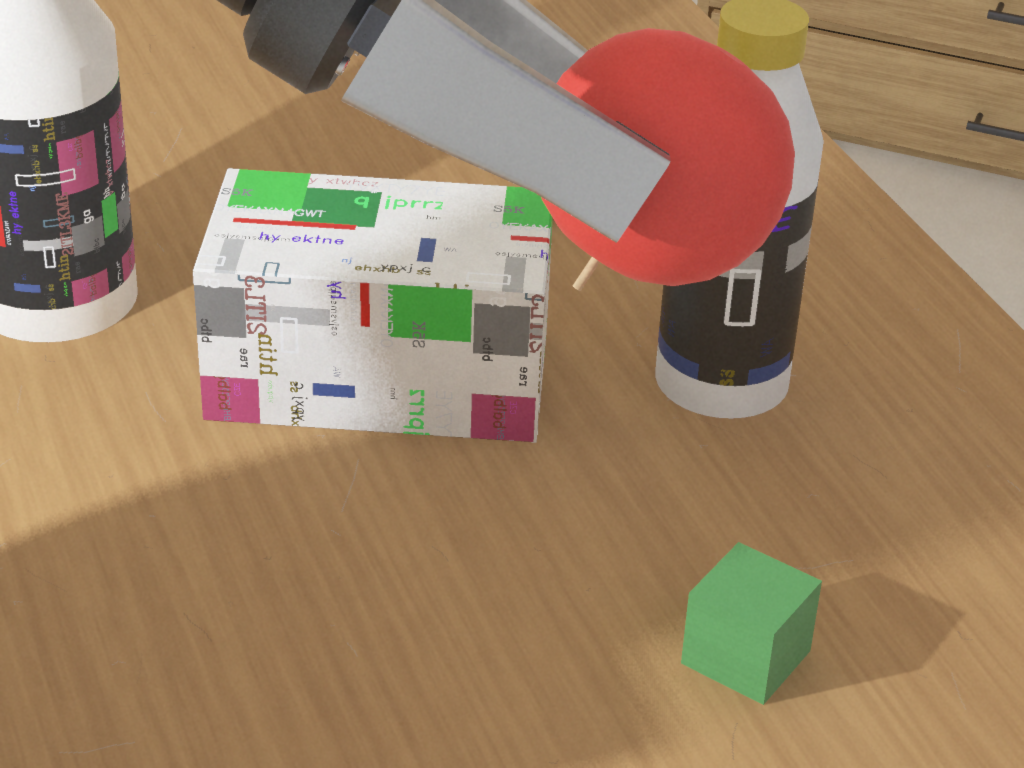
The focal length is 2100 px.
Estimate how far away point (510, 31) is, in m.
0.56
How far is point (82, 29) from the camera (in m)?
0.75
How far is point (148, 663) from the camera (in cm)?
66.8
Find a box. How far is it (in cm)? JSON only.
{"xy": [374, 305], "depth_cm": 73.3}
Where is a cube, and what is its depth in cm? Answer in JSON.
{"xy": [750, 622], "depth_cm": 64.8}
